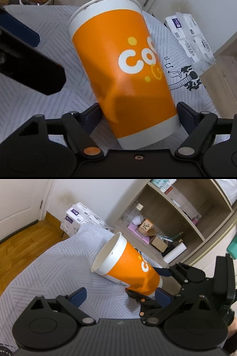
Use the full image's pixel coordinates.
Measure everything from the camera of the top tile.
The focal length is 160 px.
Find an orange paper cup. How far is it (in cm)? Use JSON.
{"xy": [125, 75], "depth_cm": 12.7}
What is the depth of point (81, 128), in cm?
7.5
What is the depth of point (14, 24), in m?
0.12
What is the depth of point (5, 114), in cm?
11.6
